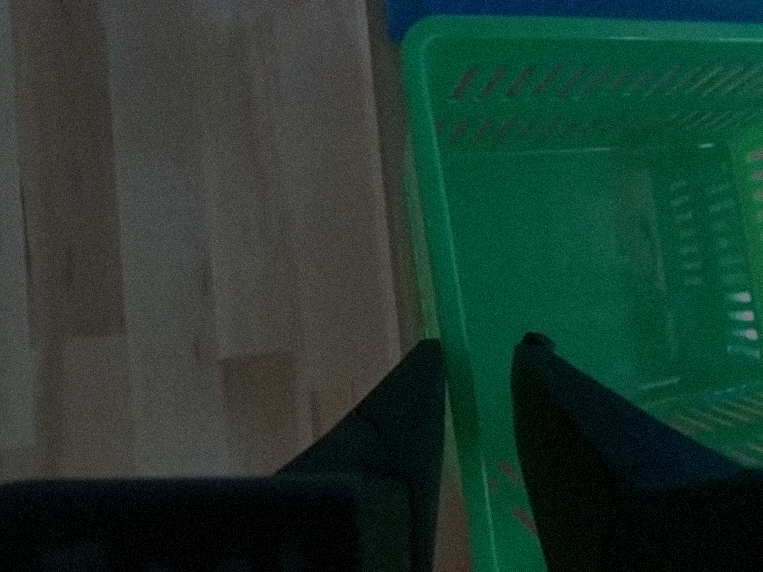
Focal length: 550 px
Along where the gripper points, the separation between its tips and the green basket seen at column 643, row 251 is 81 millimetres.
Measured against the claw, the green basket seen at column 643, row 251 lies right.
